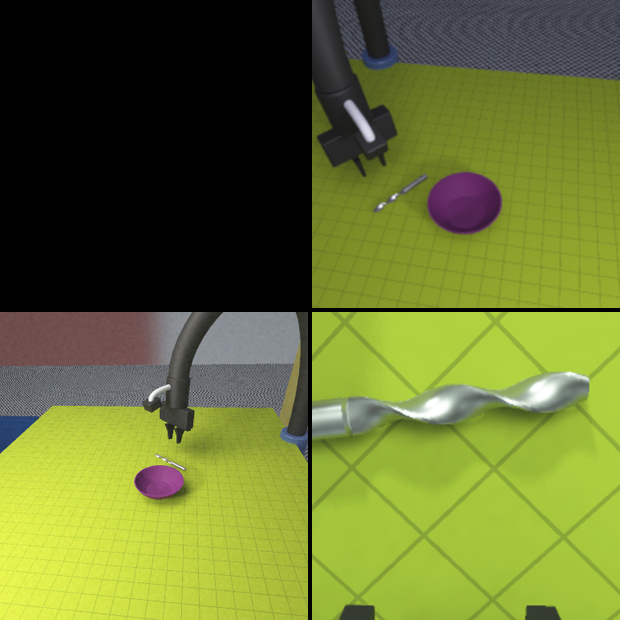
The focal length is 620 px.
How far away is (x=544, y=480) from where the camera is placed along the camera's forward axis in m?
0.18

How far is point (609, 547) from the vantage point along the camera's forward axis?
0.596 ft

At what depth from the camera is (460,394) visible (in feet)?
0.54

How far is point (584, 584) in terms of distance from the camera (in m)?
0.18

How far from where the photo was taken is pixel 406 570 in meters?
0.19

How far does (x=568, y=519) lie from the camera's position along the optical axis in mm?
180
